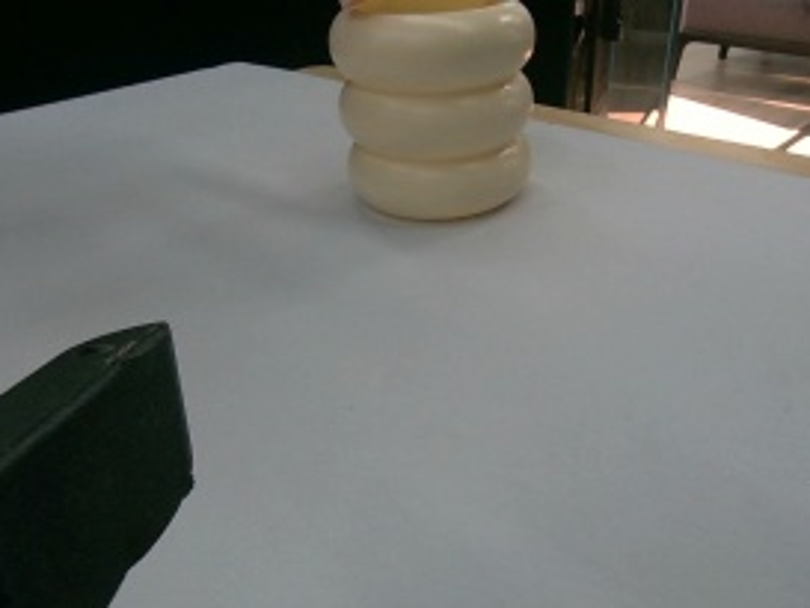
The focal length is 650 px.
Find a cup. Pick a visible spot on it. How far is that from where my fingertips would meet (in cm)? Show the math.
Where the fingertips would meet: at (509, 393), depth ≈ 11.2 cm
Cup: at (434, 111), depth ≈ 31.0 cm
Ahead = object depth - fingertip depth = 31.0 - 11.2 = 19.8 cm
Right of the fingertips ≈ -2.0 cm
Down from the fingertips ≈ -12.4 cm
Total distance = √(ahead² + right² + down²) = √(19.8² + (-2.0)² + (-12.4)²) = 23.4 cm
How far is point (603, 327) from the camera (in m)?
0.258
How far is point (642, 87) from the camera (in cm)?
200.9
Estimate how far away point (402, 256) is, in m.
0.313
